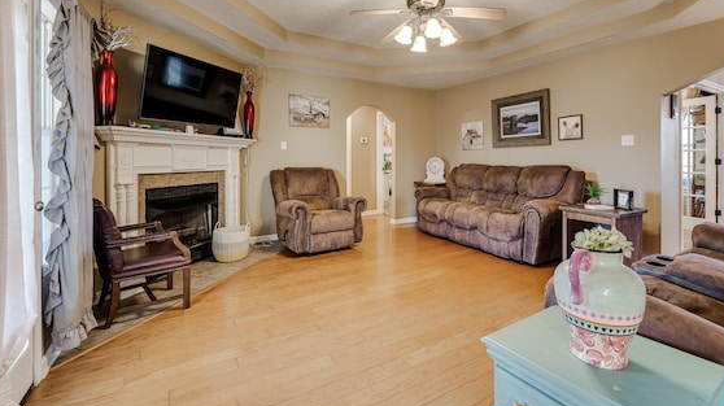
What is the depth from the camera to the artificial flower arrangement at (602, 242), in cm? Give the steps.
Edges: (574, 235), (633, 245)
Physical span across the line of sight ≈ 17.0 cm
Span in the image = √((633 - 574)² + (245 - 235)²) = 60 px
Focal length ≈ 340 px
Depth = focal length × physical span / span in the image = 340 × 17.0 / 60 = 96.3 cm
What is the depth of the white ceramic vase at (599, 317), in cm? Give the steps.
Edges: (600, 252), (600, 368)
Physical span across the line of sight ≈ 32.0 cm
Span in the image = 368 - 252 = 116 px
Depth = focal length × physical span / span in the image = 340 × 32.0 / 116 = 93.8 cm
